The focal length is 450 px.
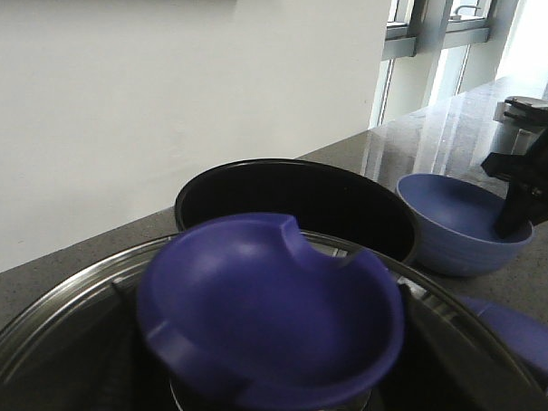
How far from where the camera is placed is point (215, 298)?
11.5 centimetres

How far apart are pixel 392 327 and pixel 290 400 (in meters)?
0.031

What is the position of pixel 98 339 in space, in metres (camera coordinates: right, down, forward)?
(-0.034, 0.026, 0.088)

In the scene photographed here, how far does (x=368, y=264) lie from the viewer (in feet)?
0.382

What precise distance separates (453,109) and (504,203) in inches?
25.37

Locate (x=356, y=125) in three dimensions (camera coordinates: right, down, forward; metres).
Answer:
(0.160, -0.156, 0.862)

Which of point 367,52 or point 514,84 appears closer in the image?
point 367,52

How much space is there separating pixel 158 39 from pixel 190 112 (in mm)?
98

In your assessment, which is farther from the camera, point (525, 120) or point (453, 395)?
point (525, 120)

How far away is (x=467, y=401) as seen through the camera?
0.270 feet

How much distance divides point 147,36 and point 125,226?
0.217 metres

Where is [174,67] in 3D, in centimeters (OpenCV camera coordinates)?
(-11.1, -15.3, 49.0)

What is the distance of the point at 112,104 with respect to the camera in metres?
0.453

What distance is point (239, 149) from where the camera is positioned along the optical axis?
0.631 metres

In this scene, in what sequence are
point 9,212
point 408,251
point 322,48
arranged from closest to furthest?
point 408,251 < point 9,212 < point 322,48

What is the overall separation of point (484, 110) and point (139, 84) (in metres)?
0.916

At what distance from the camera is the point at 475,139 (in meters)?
0.906

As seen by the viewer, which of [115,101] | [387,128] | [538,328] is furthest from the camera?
[387,128]

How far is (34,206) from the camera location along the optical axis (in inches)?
17.23

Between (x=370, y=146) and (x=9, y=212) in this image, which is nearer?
(x=9, y=212)

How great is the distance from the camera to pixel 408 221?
301 millimetres

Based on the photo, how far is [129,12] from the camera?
0.426m

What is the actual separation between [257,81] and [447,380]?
21.73 inches
